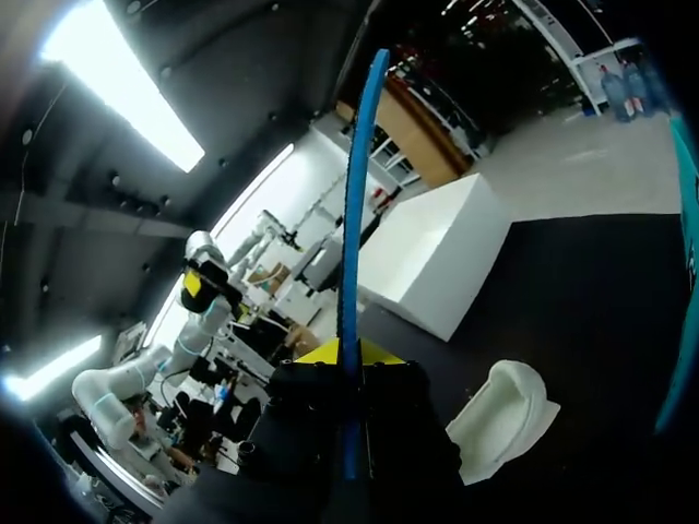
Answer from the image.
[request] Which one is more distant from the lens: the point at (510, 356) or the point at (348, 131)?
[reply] point at (348, 131)
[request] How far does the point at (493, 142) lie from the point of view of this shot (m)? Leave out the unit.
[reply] 2.48
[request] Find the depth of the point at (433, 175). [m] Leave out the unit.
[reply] 3.20
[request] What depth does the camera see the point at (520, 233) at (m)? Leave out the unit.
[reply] 0.38
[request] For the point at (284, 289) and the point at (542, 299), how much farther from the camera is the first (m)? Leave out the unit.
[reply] 3.66
